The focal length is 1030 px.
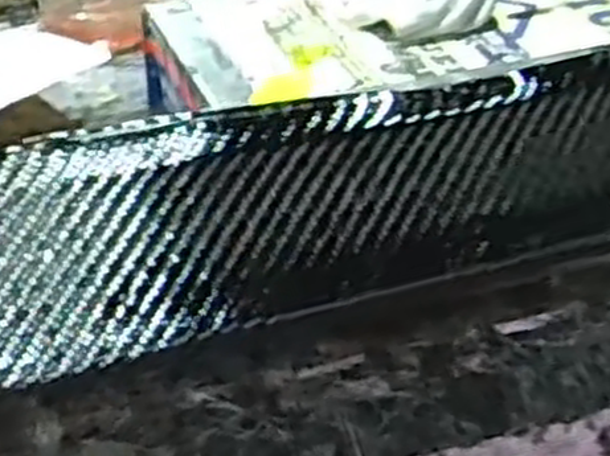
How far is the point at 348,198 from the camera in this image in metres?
0.36

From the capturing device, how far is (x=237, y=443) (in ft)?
1.32

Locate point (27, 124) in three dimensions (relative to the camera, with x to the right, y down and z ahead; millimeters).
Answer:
(-174, -65, 630)

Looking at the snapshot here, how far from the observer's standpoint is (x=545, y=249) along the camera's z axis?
380 millimetres

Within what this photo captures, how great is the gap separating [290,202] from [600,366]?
0.575 ft

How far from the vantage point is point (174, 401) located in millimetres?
414

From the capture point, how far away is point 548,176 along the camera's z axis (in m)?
0.39

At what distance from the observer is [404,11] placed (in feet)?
1.48

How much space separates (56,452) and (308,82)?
177 mm

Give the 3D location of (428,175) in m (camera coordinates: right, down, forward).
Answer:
(0.044, -0.019, 0.373)

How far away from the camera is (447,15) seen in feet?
1.50

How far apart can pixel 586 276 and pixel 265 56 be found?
18.4 centimetres

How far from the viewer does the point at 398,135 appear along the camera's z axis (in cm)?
37.2

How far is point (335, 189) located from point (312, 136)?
2.1cm

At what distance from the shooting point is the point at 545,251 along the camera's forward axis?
1.246 ft

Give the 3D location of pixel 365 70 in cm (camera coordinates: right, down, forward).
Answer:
(2.5, -6.6, 43.1)
